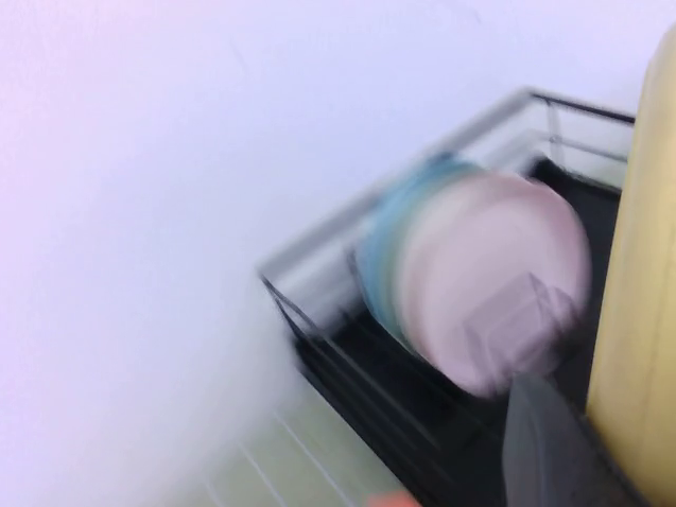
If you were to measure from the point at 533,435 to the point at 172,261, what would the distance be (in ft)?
1.76

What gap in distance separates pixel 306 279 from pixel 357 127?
16.6 centimetres

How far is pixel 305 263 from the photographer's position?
0.67 meters

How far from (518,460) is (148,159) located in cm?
49.5

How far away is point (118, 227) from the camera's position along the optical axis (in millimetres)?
555

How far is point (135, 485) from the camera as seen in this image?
0.66 metres

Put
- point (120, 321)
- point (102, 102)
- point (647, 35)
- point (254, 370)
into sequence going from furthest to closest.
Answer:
1. point (647, 35)
2. point (254, 370)
3. point (120, 321)
4. point (102, 102)

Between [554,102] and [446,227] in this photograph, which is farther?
[554,102]

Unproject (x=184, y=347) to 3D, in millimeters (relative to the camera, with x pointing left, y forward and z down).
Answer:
(152, 632, 93)

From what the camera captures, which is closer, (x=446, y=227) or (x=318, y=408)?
(x=446, y=227)

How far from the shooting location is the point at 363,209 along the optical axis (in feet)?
2.22

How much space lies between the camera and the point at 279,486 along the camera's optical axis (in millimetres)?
657

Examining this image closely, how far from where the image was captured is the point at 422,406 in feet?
2.09

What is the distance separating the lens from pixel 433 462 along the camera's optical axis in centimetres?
56.6

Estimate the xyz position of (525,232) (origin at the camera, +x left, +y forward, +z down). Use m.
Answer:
(-0.168, 0.577, -0.019)

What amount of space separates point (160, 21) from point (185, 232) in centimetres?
18.3

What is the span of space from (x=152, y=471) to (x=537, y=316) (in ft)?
1.38

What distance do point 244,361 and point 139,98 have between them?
0.950ft

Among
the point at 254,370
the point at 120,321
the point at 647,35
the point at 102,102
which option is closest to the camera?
the point at 102,102

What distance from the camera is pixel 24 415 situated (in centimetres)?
57.7

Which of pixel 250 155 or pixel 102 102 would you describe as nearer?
pixel 102 102

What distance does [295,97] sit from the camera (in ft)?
1.94

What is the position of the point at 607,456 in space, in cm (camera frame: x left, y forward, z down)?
(-3.5, 8.5, 2.7)
